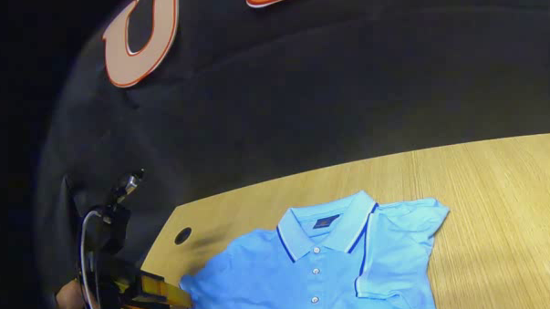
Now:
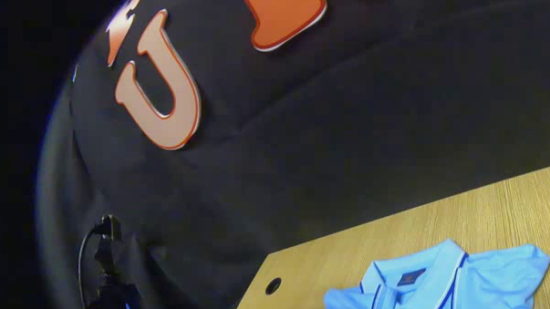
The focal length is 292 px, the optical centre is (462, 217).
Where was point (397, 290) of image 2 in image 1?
[312, 232]
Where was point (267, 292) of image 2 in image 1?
[176, 241]
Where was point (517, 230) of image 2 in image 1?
[420, 189]
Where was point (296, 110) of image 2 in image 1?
[255, 62]
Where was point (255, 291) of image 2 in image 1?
[164, 241]
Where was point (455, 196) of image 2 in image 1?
[366, 161]
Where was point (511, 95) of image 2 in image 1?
[436, 80]
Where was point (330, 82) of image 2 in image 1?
[295, 42]
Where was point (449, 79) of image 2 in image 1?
[392, 59]
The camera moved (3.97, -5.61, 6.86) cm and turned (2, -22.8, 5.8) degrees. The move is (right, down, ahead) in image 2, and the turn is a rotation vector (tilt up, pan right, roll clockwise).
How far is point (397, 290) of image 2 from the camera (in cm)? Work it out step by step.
In image 1: (312, 232)
Lens distortion: too large to triangulate
Depth ~ 37.8 cm
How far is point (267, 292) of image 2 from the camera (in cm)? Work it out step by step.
In image 1: (176, 241)
Lens distortion: too large to triangulate
Depth ~ 51.3 cm
